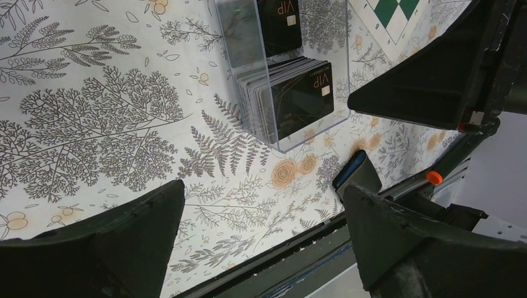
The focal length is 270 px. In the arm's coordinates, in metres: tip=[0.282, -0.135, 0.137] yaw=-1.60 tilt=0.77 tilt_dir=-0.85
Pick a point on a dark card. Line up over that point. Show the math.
Dark card: pixel (302, 94)
Going straight down, the gripper lands at: (183, 130)
Offset right in the picture ≈ 0.102 m
Offset up in the picture ≈ 0.029 m
Picture right, in the arm's axes = (cos(yaw), sin(yaw)) = (cos(-1.60), sin(-1.60)) = (-0.029, -1.000)
Picture up, in the arm's axes = (-sin(yaw), cos(yaw)) = (1.000, -0.029)
Move = offset right × picture right + offset up × picture up = 0.102 × (-0.029, -1.000) + 0.029 × (1.000, -0.029) = (0.026, -0.103) m
Goal = tip + move = (0.282, -0.135) + (0.026, -0.103) = (0.308, -0.238) m
Length of the move = √(0.026² + (-0.103)²) = 0.106 m
Lined up before moving (within 0.02 m)? 0.106 ≥ 0.02, so no
